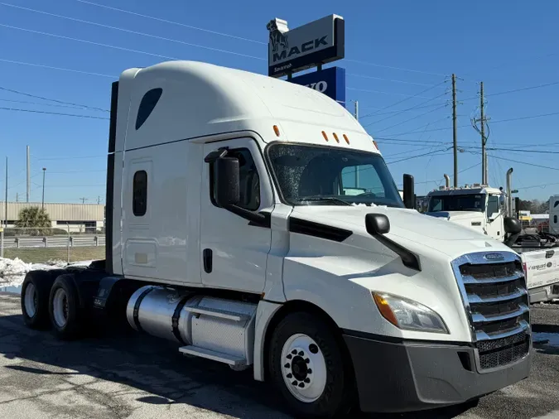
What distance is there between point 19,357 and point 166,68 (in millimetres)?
4218

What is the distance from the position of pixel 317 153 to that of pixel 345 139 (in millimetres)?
602

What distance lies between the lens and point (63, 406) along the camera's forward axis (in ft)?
17.3

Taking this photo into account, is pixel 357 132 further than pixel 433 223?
Yes

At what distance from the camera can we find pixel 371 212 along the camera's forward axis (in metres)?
5.40

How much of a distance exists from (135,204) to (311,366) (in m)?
3.50

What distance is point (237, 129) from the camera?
5.73 meters

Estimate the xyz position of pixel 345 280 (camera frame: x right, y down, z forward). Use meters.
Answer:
(0.54, 0.58, 4.49)

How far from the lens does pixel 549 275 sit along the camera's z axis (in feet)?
26.0

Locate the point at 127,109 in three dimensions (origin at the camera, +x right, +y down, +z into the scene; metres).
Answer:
(-2.06, -1.35, 7.48)

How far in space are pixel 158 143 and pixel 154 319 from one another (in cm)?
213

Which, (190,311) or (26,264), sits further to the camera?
(26,264)

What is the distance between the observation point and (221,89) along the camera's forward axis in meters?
6.08

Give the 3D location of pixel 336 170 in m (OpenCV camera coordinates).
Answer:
(0.61, -0.42, 5.86)

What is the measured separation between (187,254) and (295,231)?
1.68 meters

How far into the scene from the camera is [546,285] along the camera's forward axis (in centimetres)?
787

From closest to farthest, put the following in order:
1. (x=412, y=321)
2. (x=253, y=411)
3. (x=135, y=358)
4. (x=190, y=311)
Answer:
(x=412, y=321)
(x=253, y=411)
(x=190, y=311)
(x=135, y=358)

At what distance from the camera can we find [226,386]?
19.4 ft

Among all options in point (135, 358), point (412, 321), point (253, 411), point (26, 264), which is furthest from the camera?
point (26, 264)

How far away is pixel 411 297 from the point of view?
169 inches

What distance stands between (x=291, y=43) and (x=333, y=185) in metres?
11.4

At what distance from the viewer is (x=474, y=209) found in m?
16.0

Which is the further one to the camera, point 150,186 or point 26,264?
point 26,264
